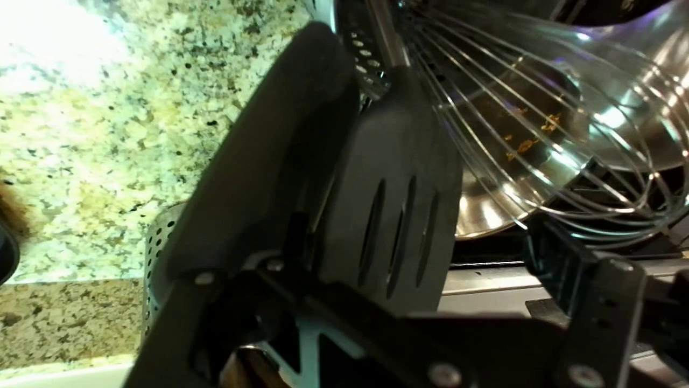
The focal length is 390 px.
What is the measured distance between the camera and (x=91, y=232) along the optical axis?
42.3 cm

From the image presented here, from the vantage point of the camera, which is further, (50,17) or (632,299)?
(50,17)

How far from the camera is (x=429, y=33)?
1.204ft

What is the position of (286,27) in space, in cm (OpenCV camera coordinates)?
(-5.2, -14.4, 33.9)

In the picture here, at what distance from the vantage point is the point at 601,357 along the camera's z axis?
0.073 m

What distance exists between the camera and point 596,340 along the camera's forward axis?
7.8 cm

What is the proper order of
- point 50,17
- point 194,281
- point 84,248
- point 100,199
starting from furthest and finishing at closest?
1. point 84,248
2. point 100,199
3. point 50,17
4. point 194,281

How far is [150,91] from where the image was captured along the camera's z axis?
34.1cm

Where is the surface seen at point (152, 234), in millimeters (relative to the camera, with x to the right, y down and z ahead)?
(-206, 42, 418)

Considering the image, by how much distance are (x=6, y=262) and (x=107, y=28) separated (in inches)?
10.10

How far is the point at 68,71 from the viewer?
0.311m

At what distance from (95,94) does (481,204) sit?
43.9 cm

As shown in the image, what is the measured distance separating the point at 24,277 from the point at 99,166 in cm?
17.7

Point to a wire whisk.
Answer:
[538, 118]

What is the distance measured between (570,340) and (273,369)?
29.4 centimetres

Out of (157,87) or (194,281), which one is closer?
(194,281)

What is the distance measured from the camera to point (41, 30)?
287 mm

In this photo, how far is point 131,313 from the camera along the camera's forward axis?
456 millimetres
